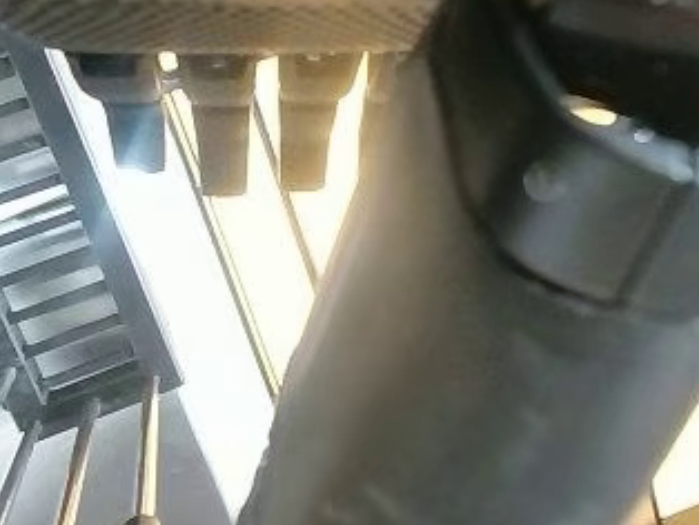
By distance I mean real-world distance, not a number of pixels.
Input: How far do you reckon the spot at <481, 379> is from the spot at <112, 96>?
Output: 4 in.
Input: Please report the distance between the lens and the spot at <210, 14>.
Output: 3 in.
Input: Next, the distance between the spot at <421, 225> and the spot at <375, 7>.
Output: 1 in.
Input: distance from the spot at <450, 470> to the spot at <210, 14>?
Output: 2 in.
